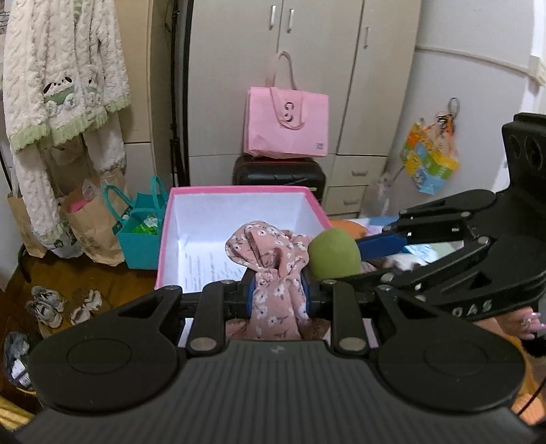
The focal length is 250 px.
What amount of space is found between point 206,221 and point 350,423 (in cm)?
37.0

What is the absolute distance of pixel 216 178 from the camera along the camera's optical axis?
111.1cm

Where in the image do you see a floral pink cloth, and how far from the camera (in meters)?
[273,260], 0.141 meters

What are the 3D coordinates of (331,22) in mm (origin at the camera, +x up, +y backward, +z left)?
(768, -813, -227)

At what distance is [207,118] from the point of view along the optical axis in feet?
3.10

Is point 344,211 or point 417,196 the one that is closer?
point 417,196

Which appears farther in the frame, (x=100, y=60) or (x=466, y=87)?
(x=466, y=87)

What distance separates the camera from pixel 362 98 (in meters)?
1.06

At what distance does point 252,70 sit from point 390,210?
1.01 meters

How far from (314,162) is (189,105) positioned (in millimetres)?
557

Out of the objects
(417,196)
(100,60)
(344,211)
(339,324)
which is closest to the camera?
(339,324)

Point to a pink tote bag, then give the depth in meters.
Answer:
(288, 126), 0.929 meters

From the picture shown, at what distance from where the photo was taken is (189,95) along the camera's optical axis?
869 mm

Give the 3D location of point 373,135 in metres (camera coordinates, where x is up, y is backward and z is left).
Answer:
(0.387, -1.200, -0.503)

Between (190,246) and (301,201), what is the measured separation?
193 mm

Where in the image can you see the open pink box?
[239,219]

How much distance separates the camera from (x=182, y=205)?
35.4 cm

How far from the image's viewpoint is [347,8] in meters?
0.78

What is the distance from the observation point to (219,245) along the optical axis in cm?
40.7

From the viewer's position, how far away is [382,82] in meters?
1.03
